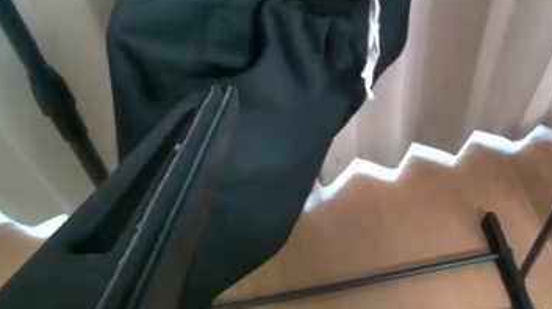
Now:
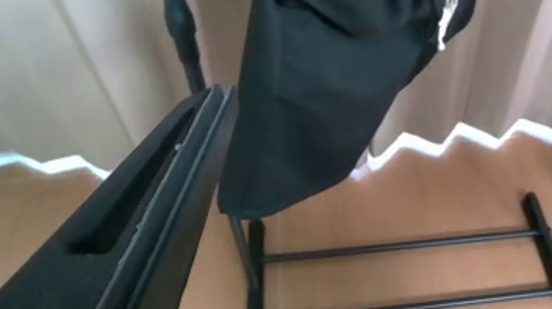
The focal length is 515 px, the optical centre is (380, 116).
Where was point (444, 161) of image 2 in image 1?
[400, 185]
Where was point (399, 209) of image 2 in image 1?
[354, 242]
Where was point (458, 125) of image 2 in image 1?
[412, 145]
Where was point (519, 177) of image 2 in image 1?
[477, 195]
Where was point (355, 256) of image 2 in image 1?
[309, 298]
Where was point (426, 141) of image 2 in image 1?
[379, 166]
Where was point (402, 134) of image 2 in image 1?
[354, 161]
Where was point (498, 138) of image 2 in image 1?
[453, 154]
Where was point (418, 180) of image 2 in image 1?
[373, 207]
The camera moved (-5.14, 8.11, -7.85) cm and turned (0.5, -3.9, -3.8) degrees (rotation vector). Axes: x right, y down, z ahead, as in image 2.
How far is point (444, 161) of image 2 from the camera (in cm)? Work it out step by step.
Match in image 1: (400, 185)
Lens distortion: small
Without the rotation = (400, 185) rotated by (-0.5, 3.9, 3.8) degrees = (430, 192)
Disparity in y = 192 - 161 = 31 px
Pixels from centre = 192 - 116 = 76 px
Depth = (focal length * move down - pixels from centre * move ahead) / disparity = (515 * 8.11 - 76 * (-7.85)) / 31 = (4176.65 - (-596.6)) / 31 = 4773.25 / 31 = 154.0 cm
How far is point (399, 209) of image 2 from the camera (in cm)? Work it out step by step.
Match in image 1: (354, 242)
Lens distortion: small
Without the rotation = (354, 242) rotated by (-0.5, 3.9, 3.8) degrees = (381, 246)
Disparity in y = 246 - 209 = 37 px
Pixels from centre = 246 - 116 = 130 px
Depth = (focal length * move down - pixels from centre * move ahead) / disparity = (515 * 8.11 - 130 * (-7.85)) / 37 = (4176.65 - (-1020.5)) / 37 = 5197.15 / 37 = 140.5 cm
